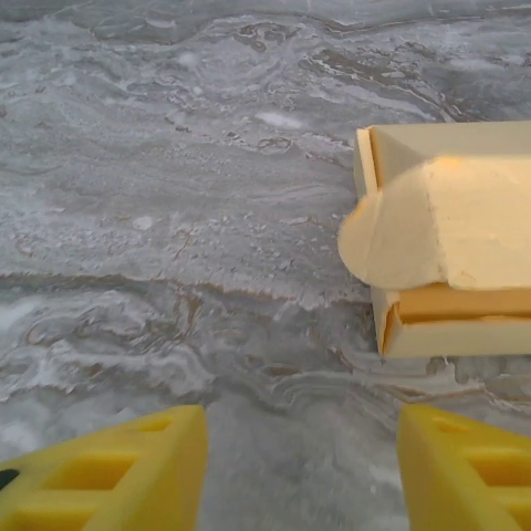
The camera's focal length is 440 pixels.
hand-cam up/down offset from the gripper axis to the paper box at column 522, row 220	Up by 3.7 cm.
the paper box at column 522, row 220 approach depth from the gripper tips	3.1 cm.
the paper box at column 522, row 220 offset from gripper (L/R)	Right by 5.3 cm.
